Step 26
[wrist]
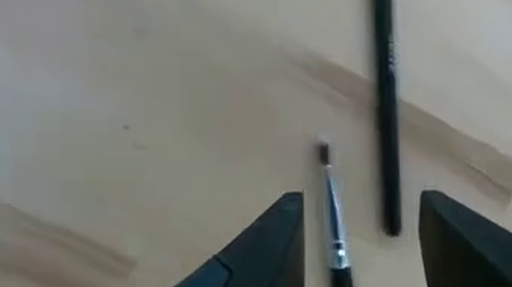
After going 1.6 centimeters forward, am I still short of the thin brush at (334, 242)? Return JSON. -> {"estimate": true}
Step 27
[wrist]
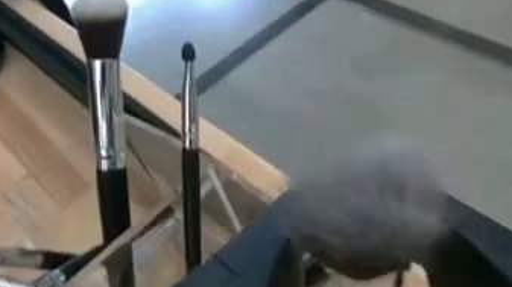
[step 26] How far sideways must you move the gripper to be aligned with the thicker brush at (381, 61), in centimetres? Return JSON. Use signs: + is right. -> {"right_cm": 0.7}
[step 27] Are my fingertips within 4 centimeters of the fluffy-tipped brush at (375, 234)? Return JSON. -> {"estimate": true}
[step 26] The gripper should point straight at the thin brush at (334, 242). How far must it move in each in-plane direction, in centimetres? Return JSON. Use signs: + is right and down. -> {"right_cm": -0.7, "down_cm": 2.8}
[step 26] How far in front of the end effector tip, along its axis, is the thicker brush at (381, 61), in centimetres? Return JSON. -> {"estimate_cm": 5.3}
